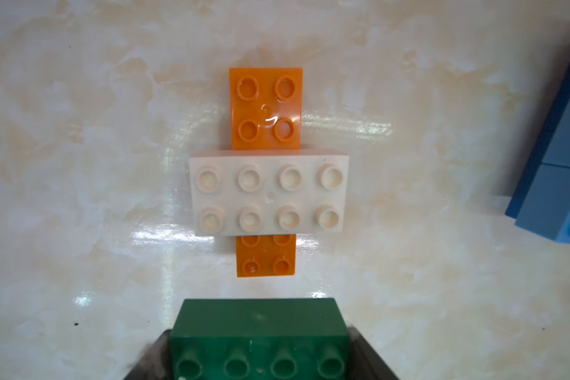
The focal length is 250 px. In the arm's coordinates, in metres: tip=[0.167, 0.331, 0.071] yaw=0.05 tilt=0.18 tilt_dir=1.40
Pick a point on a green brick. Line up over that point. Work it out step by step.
Green brick: at (256, 351)
Where the gripper would land: (257, 346)
Offset right in the picture ≈ -0.001 m
Offset up in the picture ≈ 0.013 m (measured parallel to the ground, though from here the point appears below the landing spot)
Picture right, in the arm's axes = (cos(yaw), sin(yaw)) = (cos(0.05), sin(0.05)) = (0.999, 0.050)
Picture up, in the arm's axes = (-sin(yaw), cos(yaw)) = (-0.050, 0.999)
Move = offset right × picture right + offset up × picture up = -0.001 × (0.999, 0.050) + 0.013 × (-0.050, 0.999) = (-0.002, 0.013) m
Target = tip + move = (0.167, 0.331) + (-0.002, 0.013) = (0.165, 0.344) m
Length of the move = √((-0.002)² + 0.013²) = 0.013 m
Lined up before moving (within 0.02 m)? 0.013 < 0.02, so yes
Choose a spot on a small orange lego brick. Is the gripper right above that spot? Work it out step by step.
Small orange lego brick: at (266, 254)
Where the gripper would land: (257, 346)
Offset right in the picture ≈ 0.006 m
Offset up in the picture ≈ 0.018 m
Picture right, in the arm's axes = (cos(yaw), sin(yaw)) = (cos(0.05), sin(0.05)) = (0.999, 0.050)
Picture up, in the arm's axes = (-sin(yaw), cos(yaw)) = (-0.050, 0.999)
Move = offset right × picture right + offset up × picture up = 0.006 × (0.999, 0.050) + 0.018 × (-0.050, 0.999) = (0.005, 0.018) m
Target = tip + move = (0.167, 0.331) + (0.005, 0.018) = (0.172, 0.349) m
Length of the move = √(0.005² + 0.018²) = 0.019 m
Lined up (within 0.02 m)? 0.019 < 0.02, so yes
